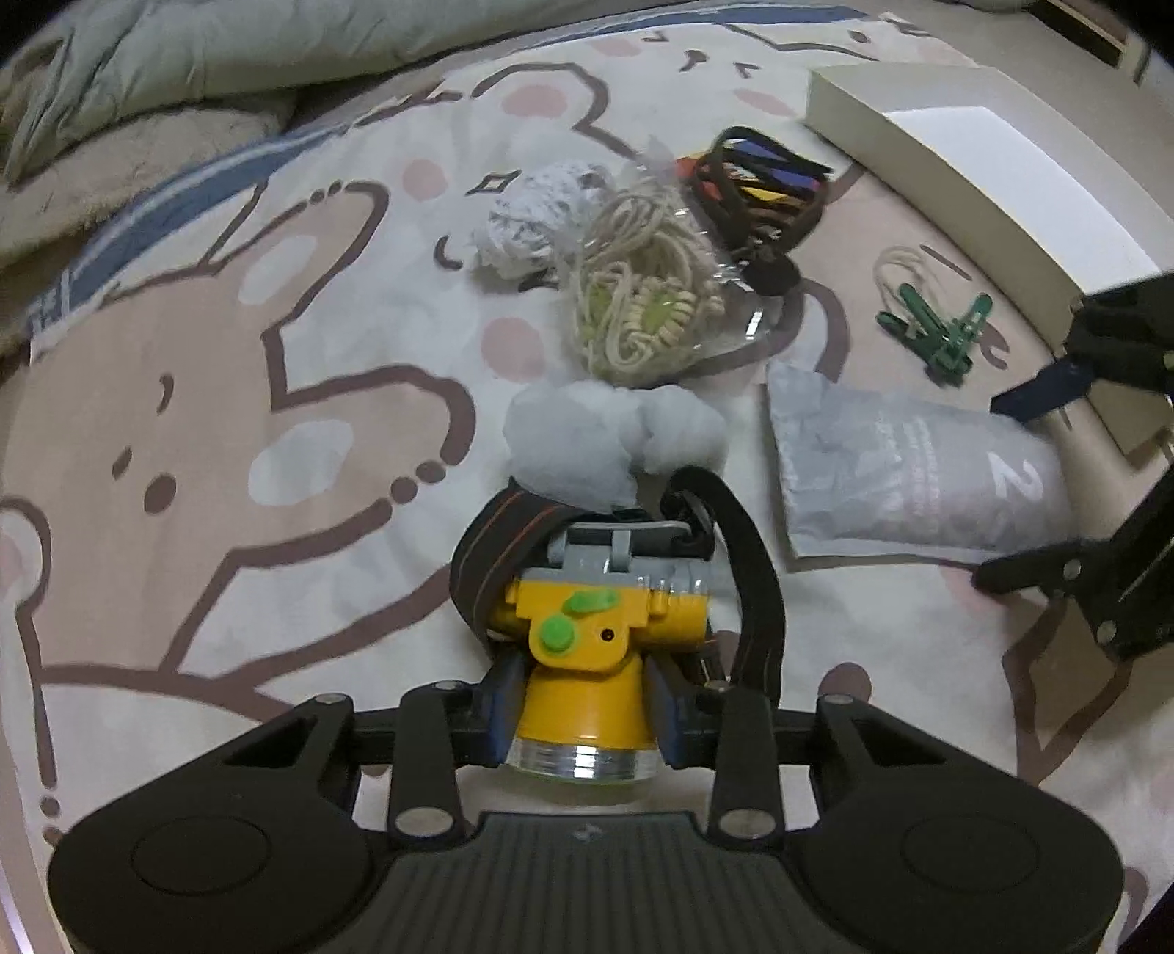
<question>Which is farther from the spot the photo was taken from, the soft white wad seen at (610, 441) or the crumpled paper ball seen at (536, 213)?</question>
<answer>The crumpled paper ball, by depth.</answer>
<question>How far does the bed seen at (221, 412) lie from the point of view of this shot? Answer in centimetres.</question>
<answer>It's 25.3 cm away.</answer>
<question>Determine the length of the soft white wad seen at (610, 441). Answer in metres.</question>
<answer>Looks like 0.078 m.</answer>
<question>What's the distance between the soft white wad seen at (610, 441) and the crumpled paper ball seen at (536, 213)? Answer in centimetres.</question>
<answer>Around 14.2 cm, point to point.</answer>
